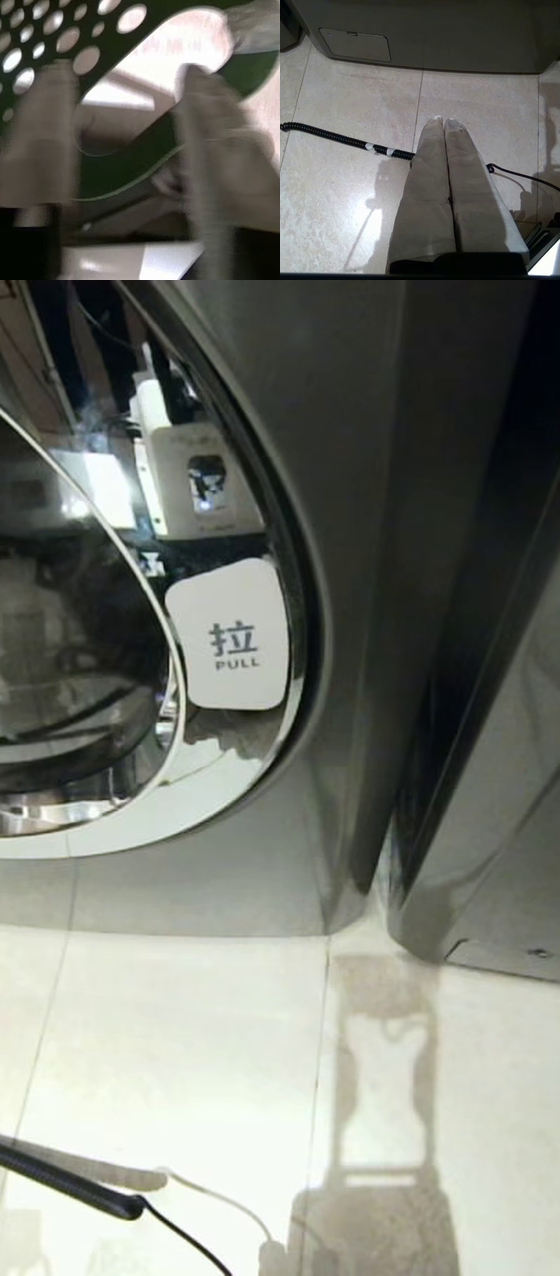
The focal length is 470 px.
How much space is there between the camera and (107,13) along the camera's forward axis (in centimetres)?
32.1

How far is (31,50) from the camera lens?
13.34 inches

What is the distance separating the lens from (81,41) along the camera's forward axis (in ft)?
1.04

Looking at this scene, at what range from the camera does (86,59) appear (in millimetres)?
307
